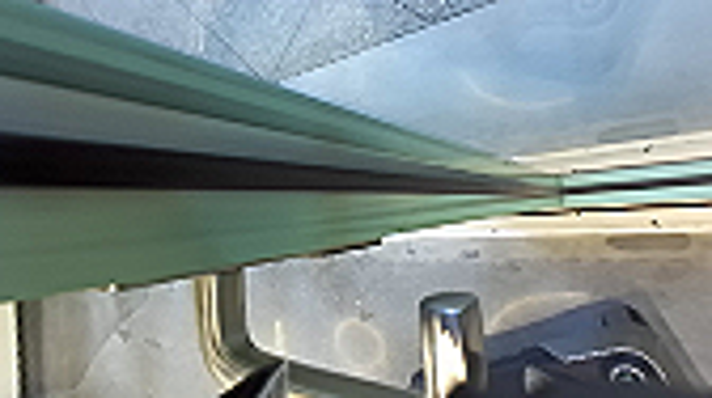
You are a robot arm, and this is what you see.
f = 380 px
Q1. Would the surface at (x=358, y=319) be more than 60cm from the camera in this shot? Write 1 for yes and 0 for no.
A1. 1

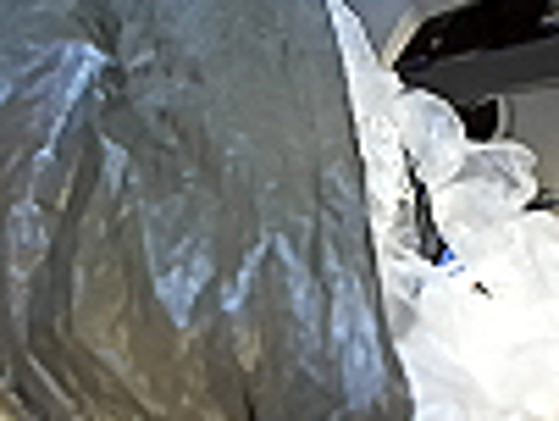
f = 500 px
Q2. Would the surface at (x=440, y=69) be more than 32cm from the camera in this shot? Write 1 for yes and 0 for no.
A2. 0

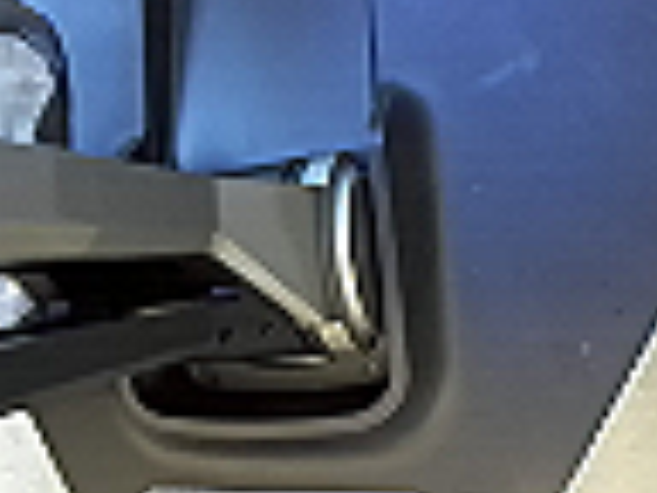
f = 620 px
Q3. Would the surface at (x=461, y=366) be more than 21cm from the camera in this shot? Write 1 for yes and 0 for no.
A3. 1

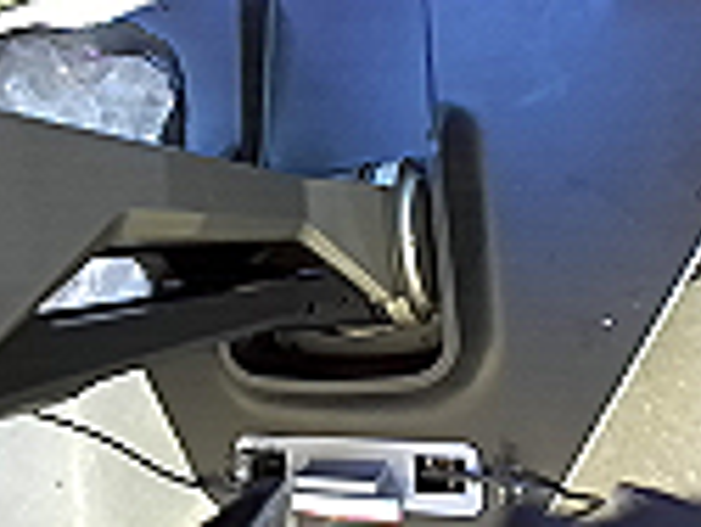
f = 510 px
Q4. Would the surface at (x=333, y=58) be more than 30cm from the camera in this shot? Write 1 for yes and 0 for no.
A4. 1

